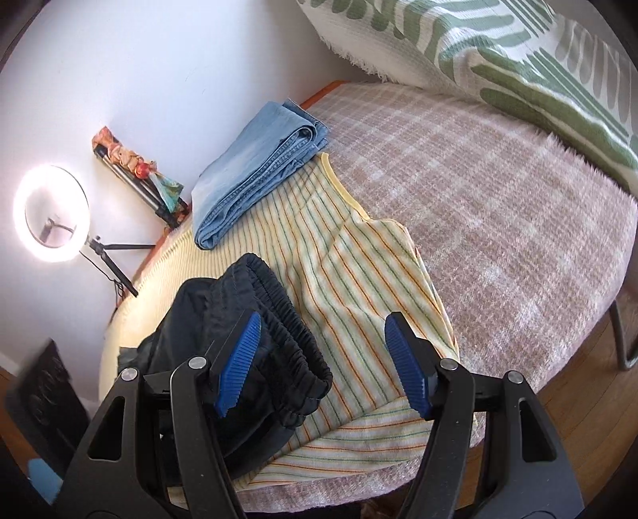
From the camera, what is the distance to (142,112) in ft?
1.248

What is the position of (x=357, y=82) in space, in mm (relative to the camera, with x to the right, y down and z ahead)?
(76, -362, 426)

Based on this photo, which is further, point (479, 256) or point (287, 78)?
point (287, 78)

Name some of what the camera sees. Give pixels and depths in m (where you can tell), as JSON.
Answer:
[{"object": "waistband", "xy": [280, 343], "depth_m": 0.161}, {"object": "ring light", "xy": [51, 212]}, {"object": "green-patterned pillow", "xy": [518, 52]}, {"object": "pink checked blanket", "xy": [498, 191], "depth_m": 0.163}]

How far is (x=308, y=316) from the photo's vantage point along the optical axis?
0.626ft

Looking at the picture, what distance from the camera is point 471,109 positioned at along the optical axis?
225 millimetres

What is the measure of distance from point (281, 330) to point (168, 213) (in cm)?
47.9

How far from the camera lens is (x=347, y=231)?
21.6cm

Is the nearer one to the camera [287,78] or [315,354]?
[315,354]

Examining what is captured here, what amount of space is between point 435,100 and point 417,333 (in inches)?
11.94

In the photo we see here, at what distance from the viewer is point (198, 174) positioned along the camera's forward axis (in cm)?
54.0

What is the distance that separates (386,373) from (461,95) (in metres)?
0.352

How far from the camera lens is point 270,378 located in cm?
14.6

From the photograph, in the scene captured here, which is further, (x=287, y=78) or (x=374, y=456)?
(x=287, y=78)

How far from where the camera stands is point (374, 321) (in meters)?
0.164

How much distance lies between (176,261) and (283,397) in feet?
1.266

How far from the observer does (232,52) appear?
15.05 inches

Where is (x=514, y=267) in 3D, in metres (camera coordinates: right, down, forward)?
(0.134, 0.009, 0.132)
